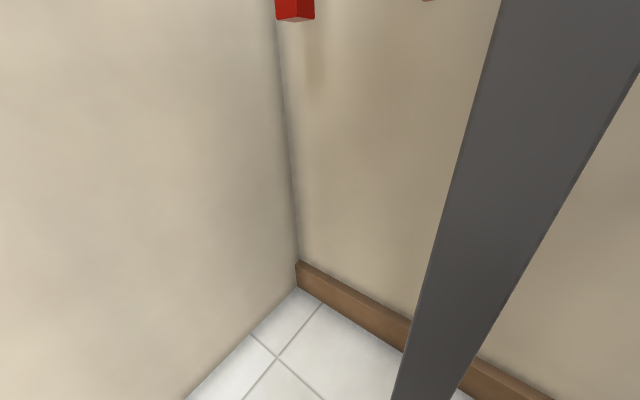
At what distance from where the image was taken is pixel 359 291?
48.9 centimetres

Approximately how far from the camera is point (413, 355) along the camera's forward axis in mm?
136

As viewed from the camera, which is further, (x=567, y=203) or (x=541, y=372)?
(x=541, y=372)

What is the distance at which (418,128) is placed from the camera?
0.285 m

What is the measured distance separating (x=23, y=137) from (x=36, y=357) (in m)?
0.215

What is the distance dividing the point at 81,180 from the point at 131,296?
15.2 cm

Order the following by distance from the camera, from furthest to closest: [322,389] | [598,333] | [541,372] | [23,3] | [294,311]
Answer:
[294,311] > [322,389] > [541,372] > [598,333] > [23,3]

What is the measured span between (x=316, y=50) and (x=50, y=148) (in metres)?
0.302

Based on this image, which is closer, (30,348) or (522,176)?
(522,176)

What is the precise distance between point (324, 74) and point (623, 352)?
47.7 centimetres

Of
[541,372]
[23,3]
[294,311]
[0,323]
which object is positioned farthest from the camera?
[294,311]

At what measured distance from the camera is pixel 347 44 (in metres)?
0.293

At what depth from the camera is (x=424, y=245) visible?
34.9cm

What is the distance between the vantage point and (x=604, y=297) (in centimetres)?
24.5

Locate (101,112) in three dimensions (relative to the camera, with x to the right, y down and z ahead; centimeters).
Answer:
(-20.5, -8.2, 22.0)

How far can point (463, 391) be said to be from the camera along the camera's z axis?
1.314ft

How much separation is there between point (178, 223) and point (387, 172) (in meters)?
0.292

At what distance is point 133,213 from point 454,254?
1.032 ft

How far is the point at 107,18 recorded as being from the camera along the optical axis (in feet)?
0.677

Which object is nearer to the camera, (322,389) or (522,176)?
(522,176)

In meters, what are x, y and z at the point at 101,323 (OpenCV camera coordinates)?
(-0.251, 0.142, 0.270)

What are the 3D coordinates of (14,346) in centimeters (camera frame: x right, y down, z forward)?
(-28.4, 13.6, 21.8)

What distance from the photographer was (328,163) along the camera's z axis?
1.290ft
